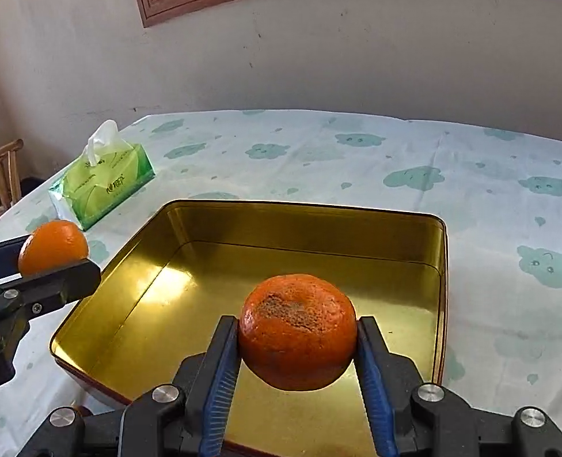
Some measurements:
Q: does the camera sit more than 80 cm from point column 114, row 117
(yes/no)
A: Yes
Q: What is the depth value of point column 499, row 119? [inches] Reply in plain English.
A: From where the picture was taken, point column 499, row 119 is about 19.6 in away.
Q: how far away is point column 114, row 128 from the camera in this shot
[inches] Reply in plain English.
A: The estimated depth of point column 114, row 128 from the camera is 16.6 in.
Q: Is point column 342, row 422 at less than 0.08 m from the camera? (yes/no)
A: No
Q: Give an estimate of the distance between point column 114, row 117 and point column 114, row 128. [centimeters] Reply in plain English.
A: Point column 114, row 128 lies at a distance from point column 114, row 117 of about 85.0 cm.
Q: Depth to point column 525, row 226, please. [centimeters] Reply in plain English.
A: From the viewpoint of this photo, point column 525, row 226 is 27.1 cm away.
